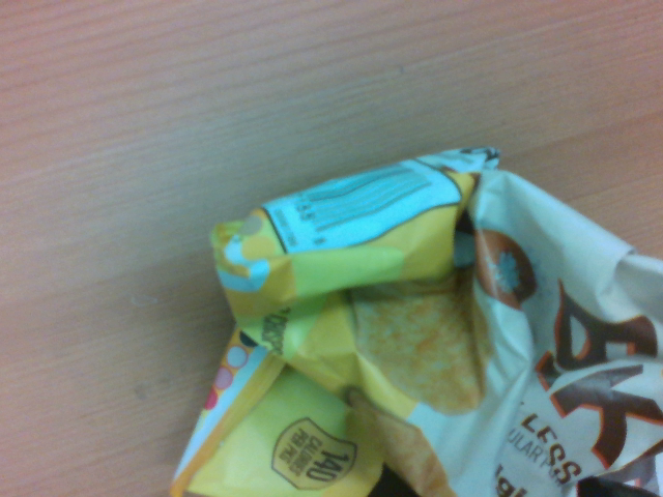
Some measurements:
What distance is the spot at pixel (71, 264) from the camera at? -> Around 16.0 centimetres.
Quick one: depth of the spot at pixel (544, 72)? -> Around 16.7 centimetres.
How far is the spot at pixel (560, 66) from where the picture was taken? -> Around 16.7 centimetres.
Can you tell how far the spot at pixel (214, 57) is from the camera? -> Around 15.9 centimetres.
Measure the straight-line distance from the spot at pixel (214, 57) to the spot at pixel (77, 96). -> Around 3.5 centimetres.
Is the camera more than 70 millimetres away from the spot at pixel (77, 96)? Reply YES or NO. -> YES.
